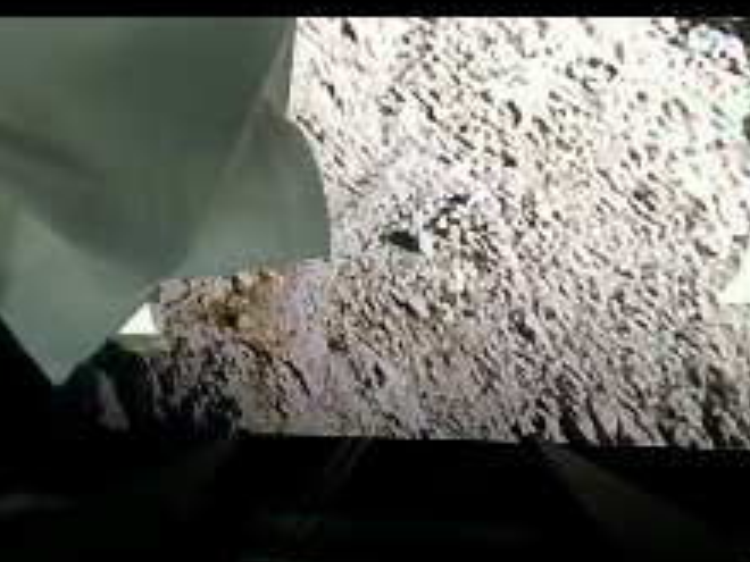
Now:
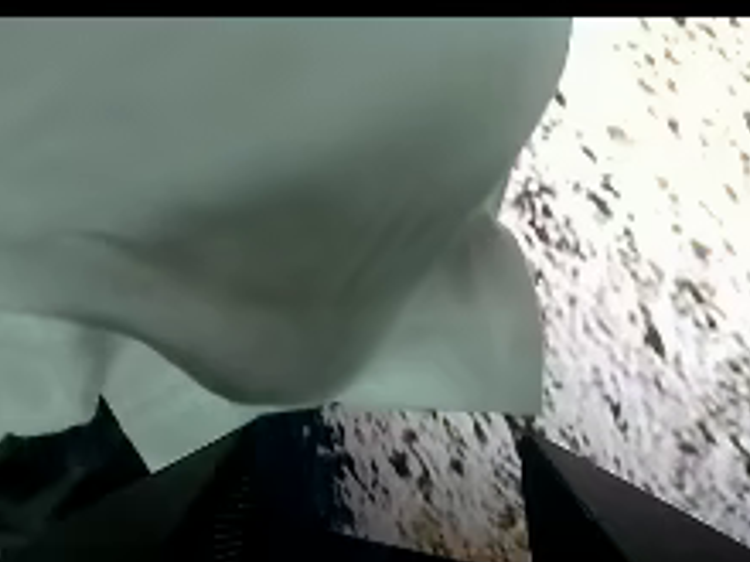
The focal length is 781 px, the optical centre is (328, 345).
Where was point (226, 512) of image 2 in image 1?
on the gripper
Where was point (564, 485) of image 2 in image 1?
on the gripper
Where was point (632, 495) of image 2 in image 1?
on the gripper
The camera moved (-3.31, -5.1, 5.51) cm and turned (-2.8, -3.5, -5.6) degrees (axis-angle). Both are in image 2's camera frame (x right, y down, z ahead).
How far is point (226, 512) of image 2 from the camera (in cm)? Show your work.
Same point in image 1: it moves with the camera, so can't triangulate
Estimated depth ≈ 16.0 cm
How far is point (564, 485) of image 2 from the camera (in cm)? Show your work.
Same point in image 1: it moves with the camera, so can't triangulate
Estimated depth ≈ 15.2 cm
